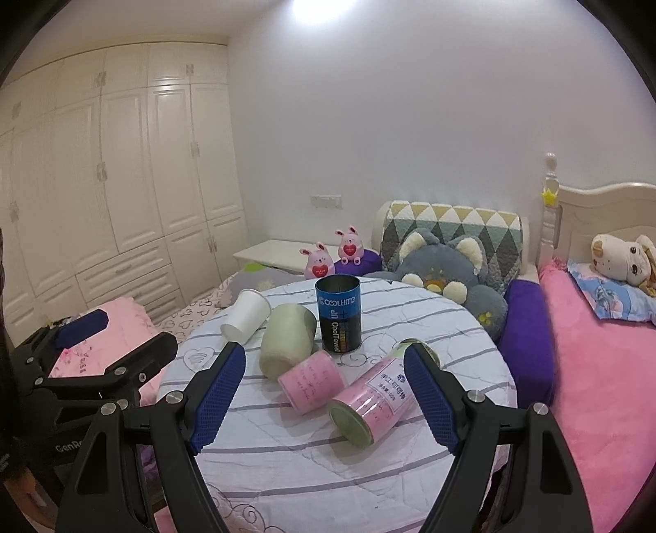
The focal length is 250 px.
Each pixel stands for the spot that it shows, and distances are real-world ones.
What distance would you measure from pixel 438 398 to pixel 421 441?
20.8 cm

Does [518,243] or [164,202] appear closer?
[518,243]

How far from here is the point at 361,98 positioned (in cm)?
113.5

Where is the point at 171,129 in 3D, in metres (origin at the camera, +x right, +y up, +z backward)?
(-1.195, 1.196, -1.463)

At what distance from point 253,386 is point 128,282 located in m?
1.743

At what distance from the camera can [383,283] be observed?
59.0 centimetres

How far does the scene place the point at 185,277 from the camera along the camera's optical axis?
184.9 centimetres

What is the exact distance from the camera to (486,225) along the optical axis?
2.975 feet

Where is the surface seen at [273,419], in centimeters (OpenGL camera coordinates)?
(-6.2, -17.2, -27.8)

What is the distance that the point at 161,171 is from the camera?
150.6 centimetres

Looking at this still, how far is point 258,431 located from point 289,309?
0.186m

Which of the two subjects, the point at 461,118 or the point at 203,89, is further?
the point at 203,89

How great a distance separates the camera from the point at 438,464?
18.9cm

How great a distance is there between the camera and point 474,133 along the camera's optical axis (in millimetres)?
868

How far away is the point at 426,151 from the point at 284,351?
1.188 meters

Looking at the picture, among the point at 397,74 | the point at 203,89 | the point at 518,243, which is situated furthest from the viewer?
the point at 203,89

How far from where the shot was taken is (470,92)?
77.3 cm
